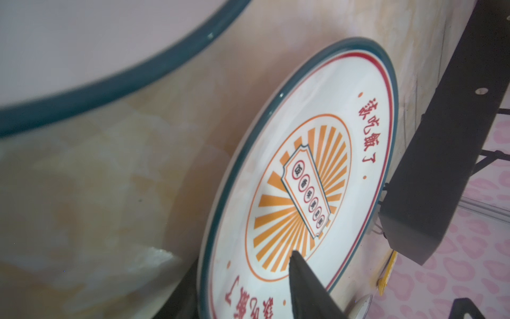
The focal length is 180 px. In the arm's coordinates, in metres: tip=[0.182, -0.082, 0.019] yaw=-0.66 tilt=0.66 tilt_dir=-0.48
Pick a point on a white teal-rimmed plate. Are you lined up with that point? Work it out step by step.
White teal-rimmed plate: pixel (298, 194)
Going straight down, the gripper lands at: (238, 252)
Offset right in the image: about 0.053 m
Offset up in the image: about 0.015 m
Image right, in the arm's axes = (cos(yaw), sin(yaw)) = (cos(-0.66), sin(-0.66)) = (0.790, -0.613)
Image up, in the arm's axes = (-sin(yaw), cos(yaw)) = (0.613, 0.790)
Move = offset right * image right + offset up * image up = 0.053 * (0.790, -0.613) + 0.015 * (0.613, 0.790) = (0.051, -0.021) m
Goal = tip + move = (0.182, -0.082) + (0.051, -0.021) = (0.233, -0.103) m
Length of the move = sqrt(0.051^2 + (-0.021)^2) = 0.055 m
Lined up (within 0.02 m)? 0.055 >= 0.02, so no
